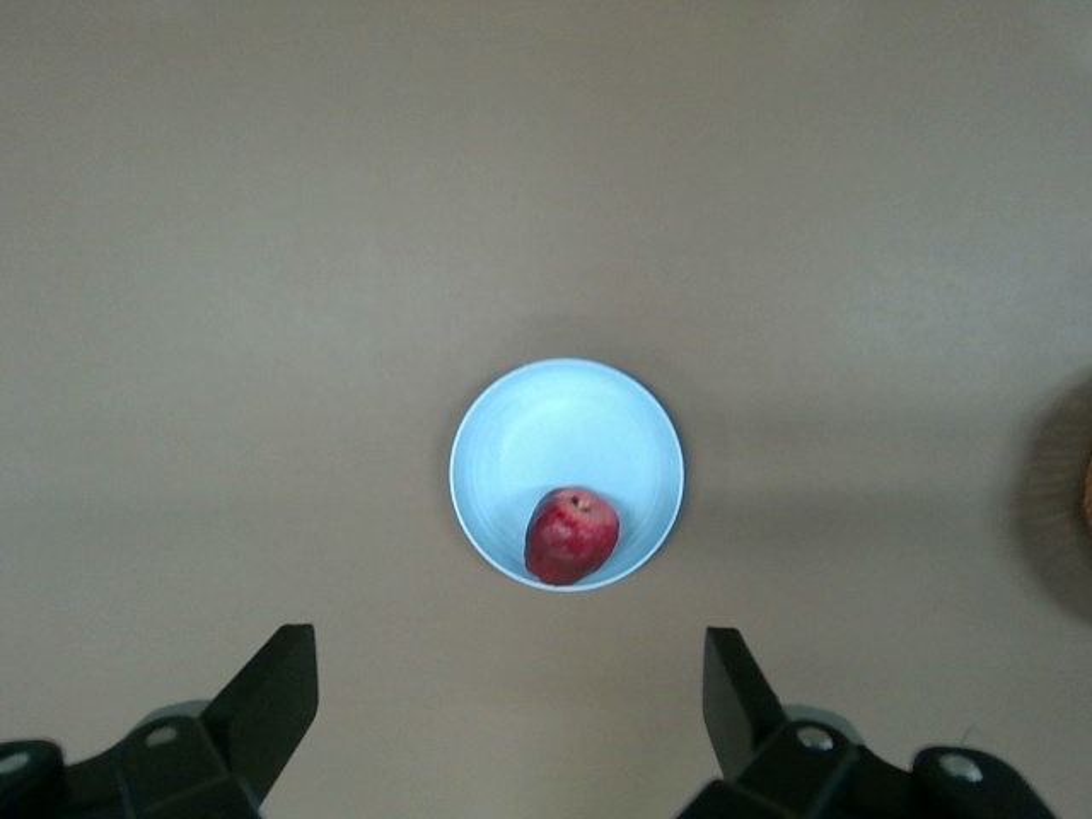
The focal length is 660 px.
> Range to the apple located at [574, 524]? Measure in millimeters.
About 533 mm
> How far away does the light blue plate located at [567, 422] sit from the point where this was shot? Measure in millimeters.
About 578 mm
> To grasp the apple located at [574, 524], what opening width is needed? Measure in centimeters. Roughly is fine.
About 7 cm
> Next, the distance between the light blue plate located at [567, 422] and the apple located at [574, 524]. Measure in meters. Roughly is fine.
About 0.09 m
